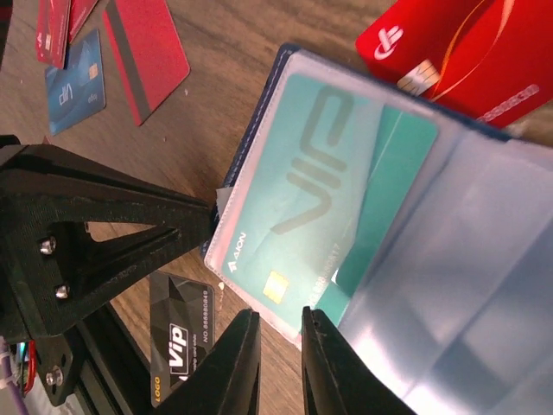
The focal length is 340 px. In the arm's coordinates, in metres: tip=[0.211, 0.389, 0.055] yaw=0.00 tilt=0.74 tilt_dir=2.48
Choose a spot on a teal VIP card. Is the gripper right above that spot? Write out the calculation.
Teal VIP card: at (342, 157)
Where the gripper would land: (325, 306)
Error right in the image ~ 0.007 m
Error up in the image ~ 0.051 m
Image right, in the arm's axes = (cos(yaw), sin(yaw)) = (cos(0.00), sin(0.00)) = (1.000, 0.000)
Image up, in the arm's axes = (-sin(yaw), cos(yaw)) = (0.000, 1.000)
Move = error right * image right + error up * image up = 0.007 * (1.000, 0.000) + 0.051 * (0.000, 1.000) = (0.007, 0.051) m
Target = tip + move = (0.211, 0.389) + (0.007, 0.051) = (0.218, 0.440) m
Distance to move = sqrt(0.007**2 + 0.051**2) = 0.051 m
Lined up (within 0.02 m)? 0.051 >= 0.02, so no
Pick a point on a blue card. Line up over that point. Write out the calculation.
Blue card: at (75, 91)
Where the gripper would land: (325, 306)
Error right in the image ~ -0.205 m
Error up in the image ~ 0.117 m
Image right, in the arm's axes = (cos(yaw), sin(yaw)) = (cos(0.00), sin(0.00)) = (1.000, 0.000)
Image up, in the arm's axes = (-sin(yaw), cos(yaw)) = (0.000, 1.000)
Move = error right * image right + error up * image up = -0.205 * (1.000, 0.000) + 0.117 * (0.000, 1.000) = (-0.205, 0.117) m
Target = tip + move = (0.211, 0.389) + (-0.205, 0.117) = (0.006, 0.506) m
Distance to move = sqrt((-0.205)**2 + 0.117**2) = 0.236 m
Lined up already (within 0.02 m)? 0.236 >= 0.02, so no
